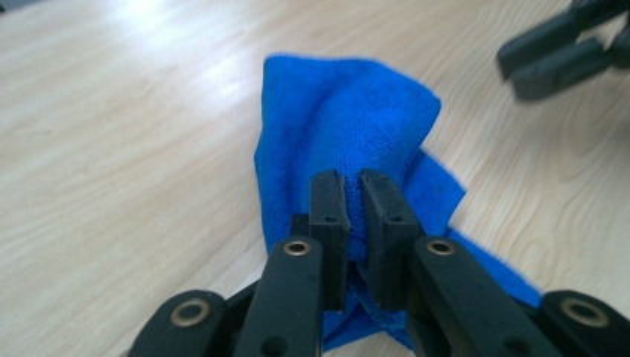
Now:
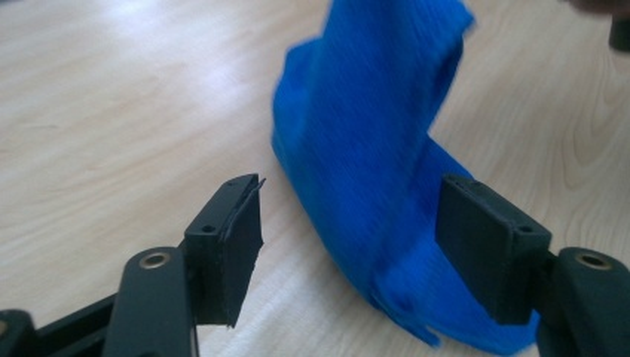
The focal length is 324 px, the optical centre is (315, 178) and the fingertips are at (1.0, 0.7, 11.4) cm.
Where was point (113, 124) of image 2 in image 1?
[106, 127]
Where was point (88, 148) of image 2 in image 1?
[81, 151]
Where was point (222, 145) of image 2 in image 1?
[210, 145]
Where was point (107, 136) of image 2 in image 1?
[100, 139]
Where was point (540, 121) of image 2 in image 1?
[534, 114]
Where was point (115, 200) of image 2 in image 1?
[105, 201]
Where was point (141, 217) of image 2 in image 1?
[130, 218]
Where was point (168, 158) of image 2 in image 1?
[158, 159]
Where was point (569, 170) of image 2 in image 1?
[564, 162]
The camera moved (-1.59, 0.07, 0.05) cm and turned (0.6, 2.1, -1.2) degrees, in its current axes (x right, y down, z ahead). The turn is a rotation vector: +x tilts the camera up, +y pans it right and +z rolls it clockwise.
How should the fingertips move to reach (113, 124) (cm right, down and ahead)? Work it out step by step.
Same point in image 1: (106, 127)
Lens distortion: small
Without the rotation = (106, 127) rotated by (-0.6, -2.1, 1.2) degrees = (90, 125)
Disparity in x = 90 - 113 = -23 px
Pixels from centre = 90 - 315 = -225 px
Depth = (focal length * move right - pixels from centre * move ahead) / disparity = (324 * (-1.59) - (-225) * 0.05) / (-23) = (-515.16 - (-11.25)) / (-23) = -503.91 / (-23) = 21.9 cm
Right of the camera ≈ -13.8 cm
Down from the camera ≈ -3.7 cm
From the fingertips = (right, down, depth) - fingertips = (-13.8, -3.7, 21.9) - (1.0, 0.7, 11.4) = (-14.8, -4.4, 10.5) cm
Between the fingers? no
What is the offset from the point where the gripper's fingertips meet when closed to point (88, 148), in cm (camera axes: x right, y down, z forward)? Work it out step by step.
Same point in image 1: (81, 151)
Lens distortion: small
Without the rotation = (81, 151) rotated by (-0.6, -2.1, 1.2) degrees = (63, 149)
Disparity in x = 63 - 88 = -25 px
Pixels from centre = 63 - 315 = -252 px
Depth = (focal length * move right - pixels from centre * move ahead) / disparity = (324 * (-1.59) - (-252) * 0.05) / (-25) = (-515.16 - (-12.6)) / (-25) = -502.56 / (-25) = 20.1 cm
Right of the camera ≈ -14.3 cm
Down from the camera ≈ -1.9 cm
From the fingertips = (right, down, depth) - fingertips = (-14.3, -1.9, 20.1) - (1.0, 0.7, 11.4) = (-15.3, -2.6, 8.7) cm
Between the fingers? no
